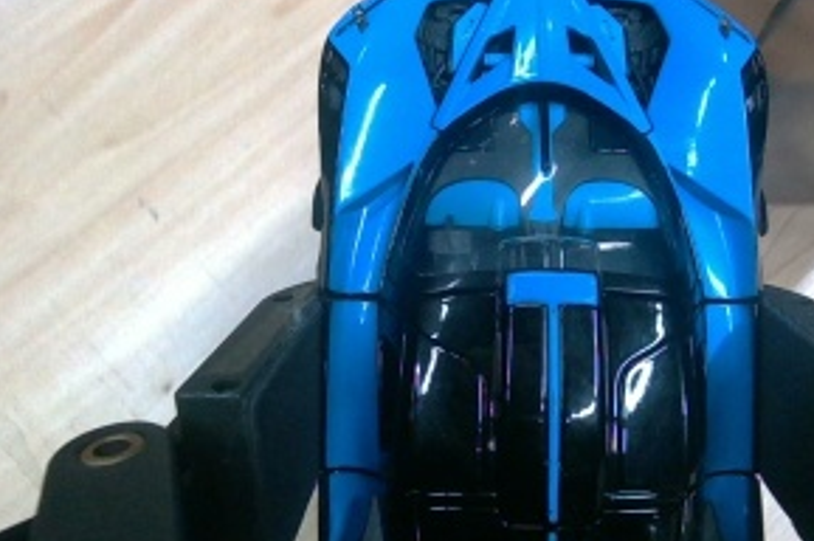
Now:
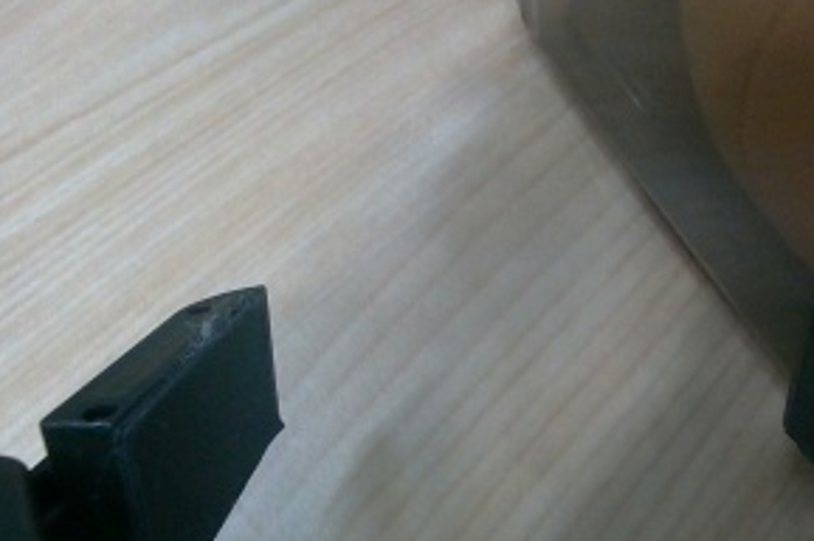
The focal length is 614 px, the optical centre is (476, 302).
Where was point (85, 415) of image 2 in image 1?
on the gripper
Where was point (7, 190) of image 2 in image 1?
[308, 19]
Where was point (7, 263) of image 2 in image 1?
[318, 60]
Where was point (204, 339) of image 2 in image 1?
on the gripper
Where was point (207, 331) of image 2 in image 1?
on the gripper
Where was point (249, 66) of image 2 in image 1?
out of view
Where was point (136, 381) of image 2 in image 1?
on the gripper
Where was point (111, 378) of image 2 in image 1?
on the gripper
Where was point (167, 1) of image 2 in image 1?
out of view
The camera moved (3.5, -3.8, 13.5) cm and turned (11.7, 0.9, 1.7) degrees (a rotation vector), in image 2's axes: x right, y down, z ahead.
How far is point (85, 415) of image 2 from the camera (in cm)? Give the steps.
Same point in image 1: it moves with the camera, so can't triangulate
Depth by eye ≈ 6.4 cm
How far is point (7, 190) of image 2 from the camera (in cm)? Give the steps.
Same point in image 1: (308, 19)
Lens distortion: small
Without the rotation = (308, 19) rotated by (-11.7, -0.9, -1.7) degrees = (303, 164)
Shift in x = 303 - 7 = 296 px
Pixels from centre = 303 - 476 = -173 px
Depth = (focal length · move right - pixels from centre · move ahead) / shift = (614 · 3.5 - (-173) · 13.5) / 296 = (2149 - (-2335.5)) / 296 = 4484.5 / 296 = 15.2 cm
